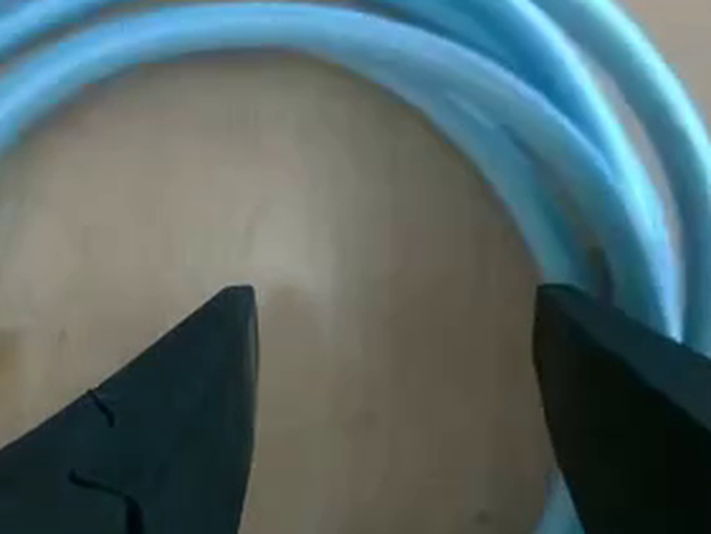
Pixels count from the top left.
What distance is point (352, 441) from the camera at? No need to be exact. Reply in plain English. From the lens, point (352, 441) is about 0.13 metres away.
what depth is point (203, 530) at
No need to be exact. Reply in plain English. Along the camera's viewing axis, point (203, 530) is 0.08 metres out.
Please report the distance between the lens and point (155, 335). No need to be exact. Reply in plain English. Point (155, 335) is at a depth of 0.13 metres.
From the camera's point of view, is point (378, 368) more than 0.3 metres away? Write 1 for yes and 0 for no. 0
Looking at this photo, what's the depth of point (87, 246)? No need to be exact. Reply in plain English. Along the camera's viewing axis, point (87, 246) is 0.13 metres out.
